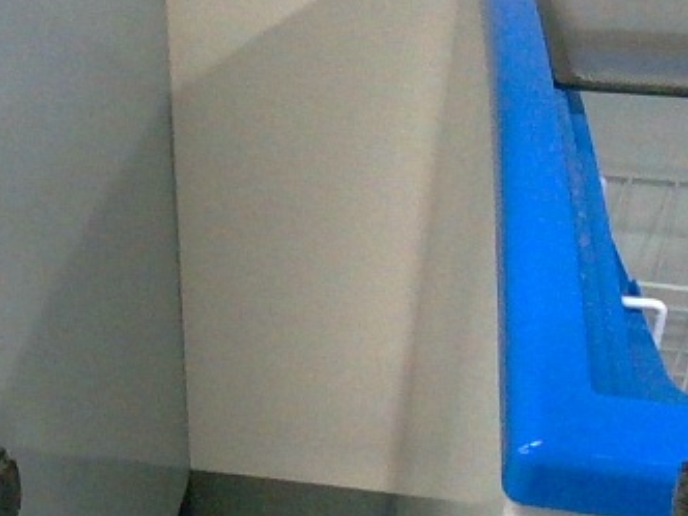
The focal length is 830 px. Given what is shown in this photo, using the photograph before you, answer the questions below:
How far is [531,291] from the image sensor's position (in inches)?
10.56

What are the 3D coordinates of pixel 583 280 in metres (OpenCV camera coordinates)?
(0.082, 0.008, 0.292)

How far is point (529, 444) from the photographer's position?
0.729 feet

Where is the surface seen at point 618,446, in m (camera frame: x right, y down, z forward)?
(0.073, 0.051, 0.225)

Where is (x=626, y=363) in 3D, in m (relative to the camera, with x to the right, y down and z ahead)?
(0.085, 0.032, 0.255)

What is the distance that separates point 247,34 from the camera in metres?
0.770

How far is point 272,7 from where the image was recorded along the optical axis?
2.483 feet

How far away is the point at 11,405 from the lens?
1.588 feet

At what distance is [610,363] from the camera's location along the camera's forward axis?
0.832 ft

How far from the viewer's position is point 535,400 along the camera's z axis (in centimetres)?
23.0

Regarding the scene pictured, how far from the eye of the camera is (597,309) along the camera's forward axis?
0.280m

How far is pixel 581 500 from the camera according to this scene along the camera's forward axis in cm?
22.8
